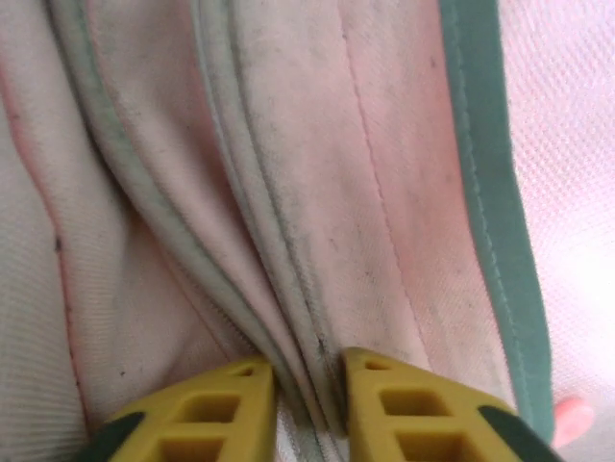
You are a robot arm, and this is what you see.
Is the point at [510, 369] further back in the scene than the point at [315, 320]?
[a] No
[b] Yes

b

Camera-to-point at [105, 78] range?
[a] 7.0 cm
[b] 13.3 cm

a

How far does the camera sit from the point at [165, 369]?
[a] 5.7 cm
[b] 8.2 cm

b

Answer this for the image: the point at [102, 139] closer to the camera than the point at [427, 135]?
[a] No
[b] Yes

b

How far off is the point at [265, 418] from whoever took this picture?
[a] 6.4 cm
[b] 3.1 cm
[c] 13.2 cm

a

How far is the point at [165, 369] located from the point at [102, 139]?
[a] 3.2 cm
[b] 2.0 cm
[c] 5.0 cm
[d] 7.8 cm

c

